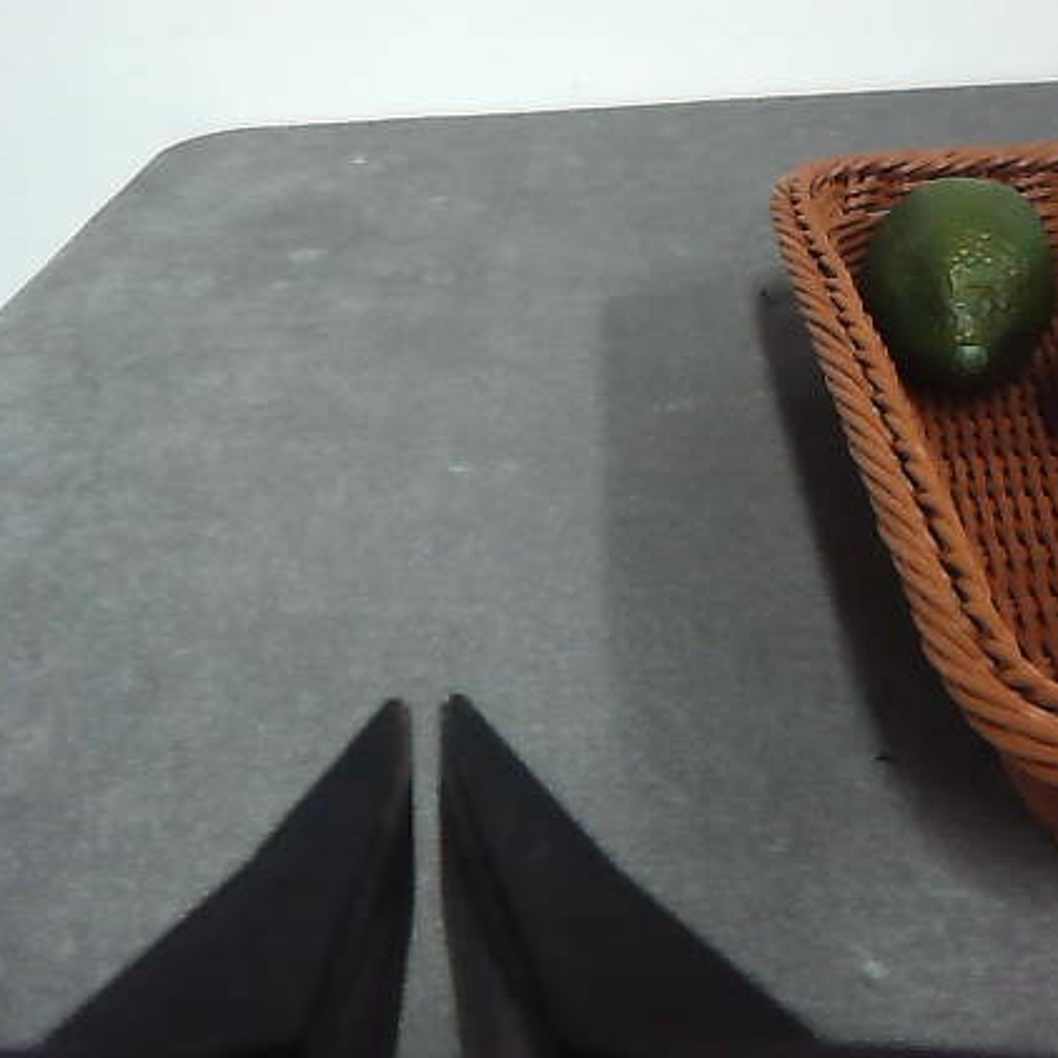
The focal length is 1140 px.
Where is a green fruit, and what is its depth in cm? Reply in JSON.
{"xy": [961, 277], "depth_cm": 34.1}
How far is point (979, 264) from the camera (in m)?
0.341
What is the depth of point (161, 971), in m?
0.075
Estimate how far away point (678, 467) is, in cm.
36.6
